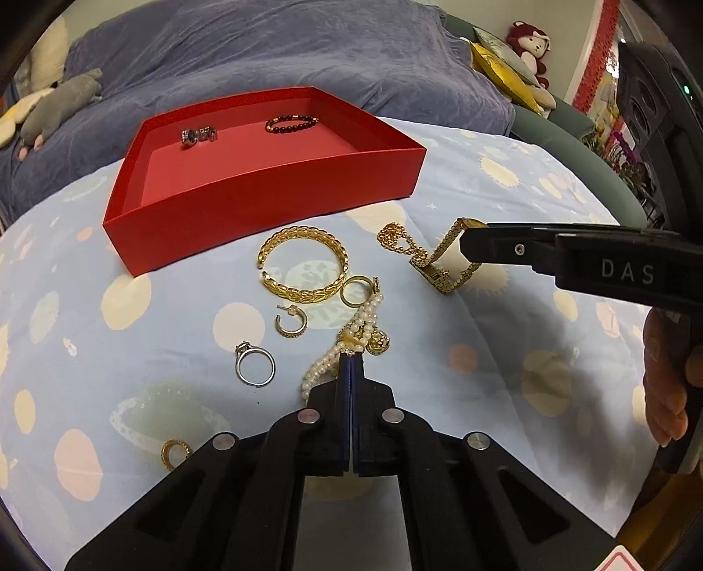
Which one is less deep in the scene, the silver watch @ [199, 135] or the red tray @ [263, 193]?
(a) the silver watch
(b) the red tray
-> b
Which one is less deep in the scene, the spot at pixel [184, 196] or the spot at pixel [483, 357]?
(a) the spot at pixel [483, 357]
(b) the spot at pixel [184, 196]
-> b
Which one is less deep in the scene, the spot at pixel [184, 440] or the gold cuff @ [303, 264]?
(a) the spot at pixel [184, 440]
(b) the gold cuff @ [303, 264]
-> a
Which one is less deep in the scene, the spot at pixel [502, 251] or the spot at pixel [245, 193]?
(a) the spot at pixel [245, 193]
(b) the spot at pixel [502, 251]
-> b
distance camera the spot at pixel [191, 338]
(a) 9 inches
(b) 5 inches
(c) 15 inches
-> b
